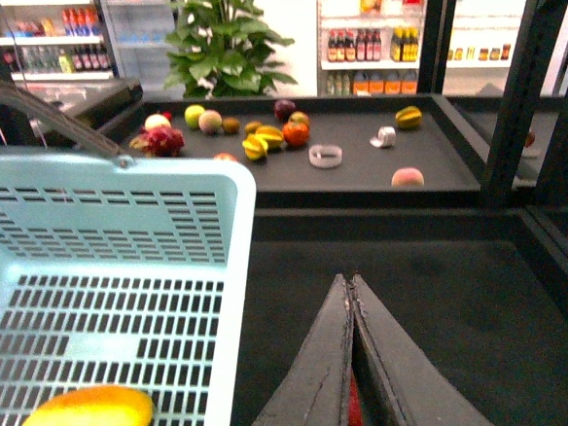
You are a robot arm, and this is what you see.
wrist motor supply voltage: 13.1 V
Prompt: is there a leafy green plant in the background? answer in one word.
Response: yes

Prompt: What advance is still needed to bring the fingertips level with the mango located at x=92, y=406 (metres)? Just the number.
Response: 0.151

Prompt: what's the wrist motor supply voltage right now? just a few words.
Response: 13.1 V

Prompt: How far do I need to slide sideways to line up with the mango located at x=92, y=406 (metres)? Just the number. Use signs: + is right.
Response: -0.223

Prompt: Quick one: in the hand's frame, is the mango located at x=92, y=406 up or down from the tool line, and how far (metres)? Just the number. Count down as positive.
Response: +0.304

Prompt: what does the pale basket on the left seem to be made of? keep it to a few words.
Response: light-coloured plastic

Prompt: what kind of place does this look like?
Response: it looks like a small shop or grocery scene with shelves and a dark display counter.

